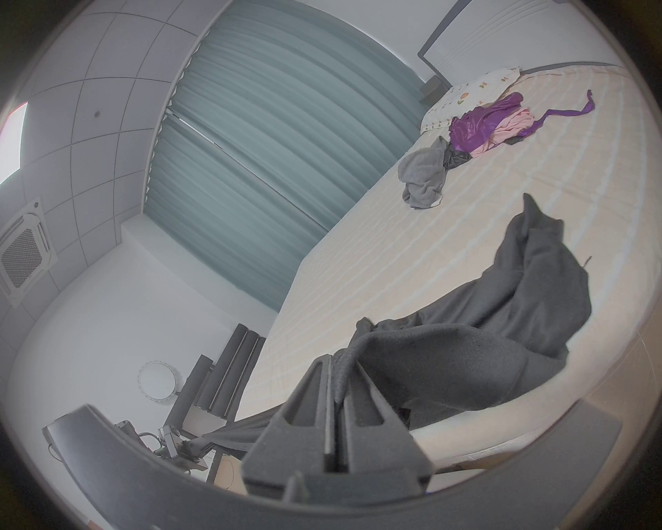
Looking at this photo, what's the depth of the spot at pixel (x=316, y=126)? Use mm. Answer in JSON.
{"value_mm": 1325}
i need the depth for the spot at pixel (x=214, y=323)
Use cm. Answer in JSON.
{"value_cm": 222.5}
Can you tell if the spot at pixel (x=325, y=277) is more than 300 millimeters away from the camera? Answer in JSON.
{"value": true}
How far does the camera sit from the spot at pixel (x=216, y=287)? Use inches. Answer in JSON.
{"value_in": 90.5}
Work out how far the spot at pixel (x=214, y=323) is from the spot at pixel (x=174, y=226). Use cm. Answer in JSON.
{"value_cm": 153.1}
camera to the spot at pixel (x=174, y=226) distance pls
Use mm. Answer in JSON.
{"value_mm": 2053}
